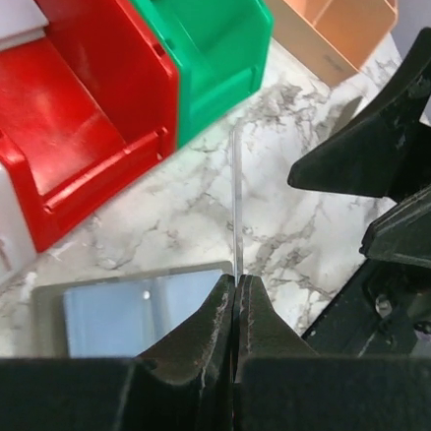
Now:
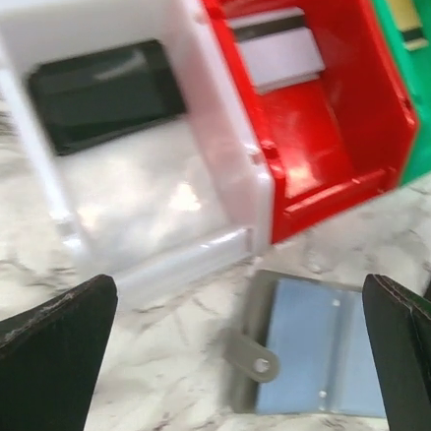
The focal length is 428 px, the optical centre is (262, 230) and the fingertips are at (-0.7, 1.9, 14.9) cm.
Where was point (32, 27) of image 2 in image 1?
out of view
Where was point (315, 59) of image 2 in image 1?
[32, 10]
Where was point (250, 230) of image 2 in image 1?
out of view
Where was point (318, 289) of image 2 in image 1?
[119, 287]
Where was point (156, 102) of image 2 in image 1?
out of view
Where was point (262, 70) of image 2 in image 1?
out of view
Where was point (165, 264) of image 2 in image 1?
out of view
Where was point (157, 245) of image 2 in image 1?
out of view
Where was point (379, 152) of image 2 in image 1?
[144, 112]
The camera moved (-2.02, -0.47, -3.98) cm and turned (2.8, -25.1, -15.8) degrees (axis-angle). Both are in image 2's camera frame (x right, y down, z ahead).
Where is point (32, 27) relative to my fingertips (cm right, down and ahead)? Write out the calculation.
In image 1: out of view, so can't triangulate
Estimated depth ≈ 23.6 cm
Right of the camera ≈ -12.8 cm
Down from the camera ≈ -11.4 cm
From the fingertips = (right, down, depth) − fingertips = (-12.8, -11.4, 23.6) − (-0.7, 1.9, 14.9) = (-12.1, -13.3, 8.7) cm
Between the fingers? no
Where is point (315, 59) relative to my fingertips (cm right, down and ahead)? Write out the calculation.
In image 1: (32, 10)
Lens distortion: small, but the parallax is too slight for a reliable depth
Estimated depth ≈ 34.7 cm
Right of the camera = (x − centre x) × depth ÷ focal length = (315 − 262) × 34.7 ÷ 428 = 4.3 cm
Down from the camera = (y − centre y) × depth ÷ focal length = (59 − 230) × 34.7 ÷ 428 = -13.9 cm
From the fingertips = (right, down, depth) − fingertips = (4.3, -13.9, 34.7) − (-0.7, 1.9, 14.9) = (5.0, -15.8, 19.8) cm
Between the fingers? no
